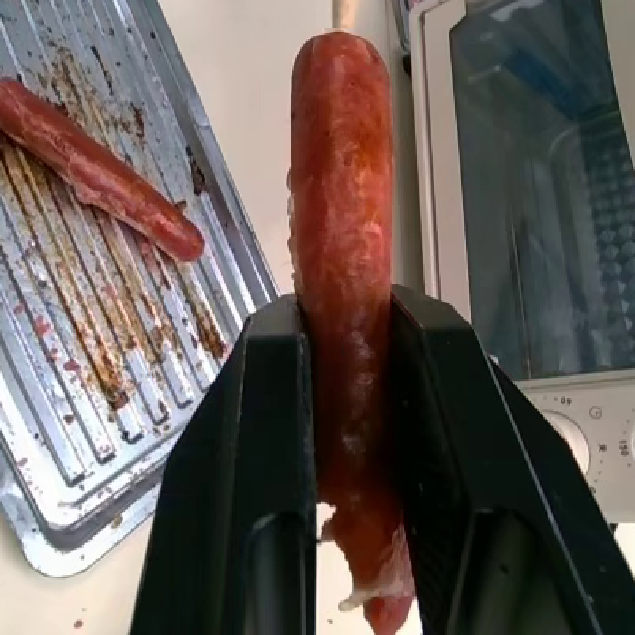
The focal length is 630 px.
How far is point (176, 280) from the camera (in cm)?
24.9
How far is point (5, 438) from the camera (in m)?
0.189
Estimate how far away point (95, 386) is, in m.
0.216
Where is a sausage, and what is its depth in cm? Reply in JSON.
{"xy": [338, 193], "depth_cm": 8.8}
